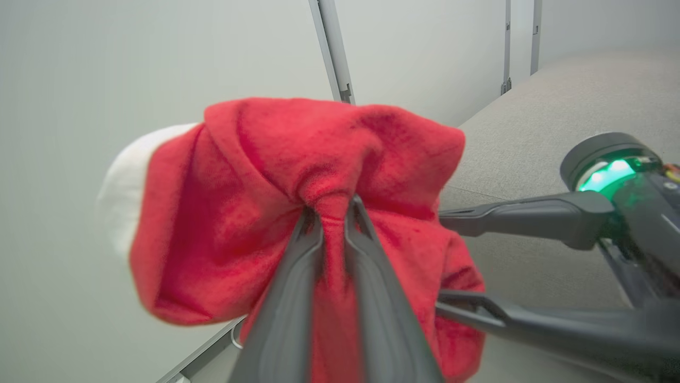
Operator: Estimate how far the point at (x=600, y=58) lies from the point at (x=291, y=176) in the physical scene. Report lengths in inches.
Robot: 45.1 in.
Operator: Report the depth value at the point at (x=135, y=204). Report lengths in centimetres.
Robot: 8.8 cm.
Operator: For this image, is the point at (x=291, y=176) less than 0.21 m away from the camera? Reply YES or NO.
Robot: YES.
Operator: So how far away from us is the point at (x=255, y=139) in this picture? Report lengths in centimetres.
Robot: 9.1 cm.
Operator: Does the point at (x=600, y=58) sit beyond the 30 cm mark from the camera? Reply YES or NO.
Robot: YES.
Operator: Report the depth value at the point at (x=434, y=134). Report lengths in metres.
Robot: 0.098 m.
